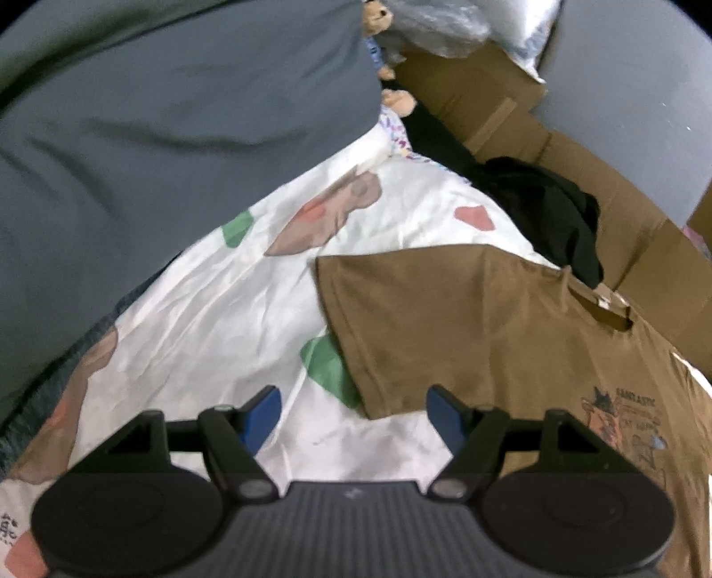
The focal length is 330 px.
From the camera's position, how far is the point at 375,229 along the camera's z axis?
14.43 inches

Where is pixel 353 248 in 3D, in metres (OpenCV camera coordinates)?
(-0.001, -0.072, 0.361)

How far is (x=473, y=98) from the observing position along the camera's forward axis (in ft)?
1.665

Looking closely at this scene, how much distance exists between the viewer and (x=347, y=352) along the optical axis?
0.279 m

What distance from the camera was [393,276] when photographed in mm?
345

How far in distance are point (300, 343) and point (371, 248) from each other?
0.465 feet

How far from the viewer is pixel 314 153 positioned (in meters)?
0.342

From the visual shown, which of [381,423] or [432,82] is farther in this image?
[432,82]

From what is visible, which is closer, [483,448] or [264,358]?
[483,448]

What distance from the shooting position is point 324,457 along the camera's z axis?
0.745ft

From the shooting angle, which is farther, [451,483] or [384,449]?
[384,449]

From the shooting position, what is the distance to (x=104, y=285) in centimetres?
21.4

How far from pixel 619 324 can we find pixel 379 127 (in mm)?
504

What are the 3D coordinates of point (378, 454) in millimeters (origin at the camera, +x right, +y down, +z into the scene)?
(18, 107, 234)

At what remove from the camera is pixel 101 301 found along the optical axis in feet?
0.715

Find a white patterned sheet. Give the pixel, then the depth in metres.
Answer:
[214,320], 0.283 metres

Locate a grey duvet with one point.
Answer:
[155, 124]

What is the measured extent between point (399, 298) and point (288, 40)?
28.7 cm

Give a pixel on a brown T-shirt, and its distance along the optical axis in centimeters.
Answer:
(490, 329), 32.7 centimeters

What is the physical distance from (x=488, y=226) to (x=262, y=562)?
45.6 cm
